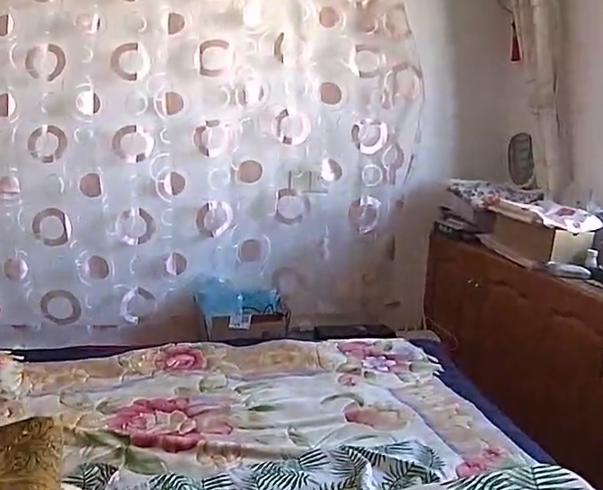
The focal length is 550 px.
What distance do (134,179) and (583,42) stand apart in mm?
1805

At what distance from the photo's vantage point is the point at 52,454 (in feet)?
1.265

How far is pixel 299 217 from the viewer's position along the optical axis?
2166 mm

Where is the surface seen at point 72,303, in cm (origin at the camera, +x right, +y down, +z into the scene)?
(-84.2, 19.7, 193.3)

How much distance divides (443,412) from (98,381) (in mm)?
812

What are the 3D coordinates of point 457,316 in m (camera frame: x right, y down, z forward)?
(0.623, 0.262, 2.150)

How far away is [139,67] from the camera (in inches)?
74.10

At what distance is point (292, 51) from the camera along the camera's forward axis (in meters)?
2.039

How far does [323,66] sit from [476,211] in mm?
795

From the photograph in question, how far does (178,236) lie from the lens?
6.652 feet

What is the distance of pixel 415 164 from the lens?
7.459 ft

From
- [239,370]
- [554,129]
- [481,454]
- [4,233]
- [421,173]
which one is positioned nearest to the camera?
[481,454]

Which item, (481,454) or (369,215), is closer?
(481,454)

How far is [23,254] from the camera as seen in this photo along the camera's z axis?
6.063 ft

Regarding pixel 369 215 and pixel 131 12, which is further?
pixel 369 215

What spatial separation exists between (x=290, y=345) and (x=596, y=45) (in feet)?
5.355

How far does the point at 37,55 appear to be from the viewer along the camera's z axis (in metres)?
1.754

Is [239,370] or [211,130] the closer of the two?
[239,370]

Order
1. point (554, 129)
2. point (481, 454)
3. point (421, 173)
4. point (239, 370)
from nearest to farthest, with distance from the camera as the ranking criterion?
1. point (481, 454)
2. point (239, 370)
3. point (554, 129)
4. point (421, 173)

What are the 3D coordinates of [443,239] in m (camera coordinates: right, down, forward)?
(0.586, -0.036, 2.269)

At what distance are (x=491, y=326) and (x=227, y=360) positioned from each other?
1.041 m

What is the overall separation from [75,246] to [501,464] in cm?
158.0

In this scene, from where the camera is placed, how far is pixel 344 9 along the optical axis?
2.067m
